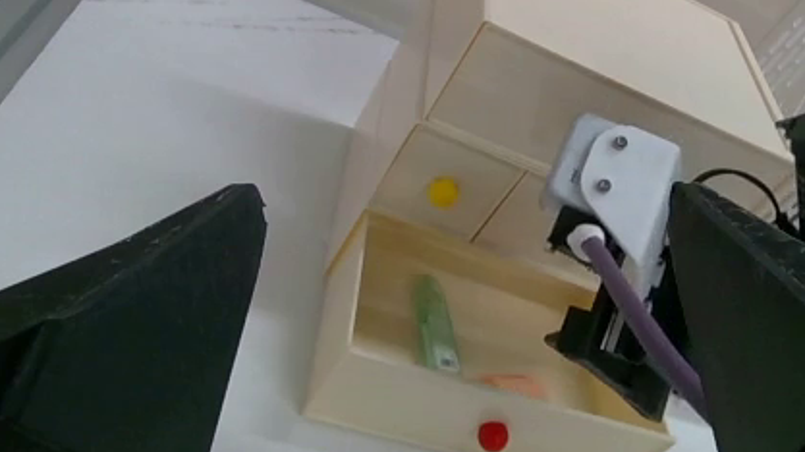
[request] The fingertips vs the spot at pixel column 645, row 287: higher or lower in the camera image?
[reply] Higher.
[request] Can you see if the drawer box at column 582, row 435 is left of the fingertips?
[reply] No.
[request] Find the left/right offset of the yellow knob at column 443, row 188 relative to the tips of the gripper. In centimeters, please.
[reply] Left: 2.3 centimeters.
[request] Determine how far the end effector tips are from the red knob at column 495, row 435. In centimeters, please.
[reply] 35.1 centimeters.
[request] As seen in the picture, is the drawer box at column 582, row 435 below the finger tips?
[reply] Yes.
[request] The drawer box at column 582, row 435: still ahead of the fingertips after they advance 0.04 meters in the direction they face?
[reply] Yes.
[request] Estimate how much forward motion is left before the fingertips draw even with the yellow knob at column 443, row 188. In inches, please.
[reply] 7.1 inches.
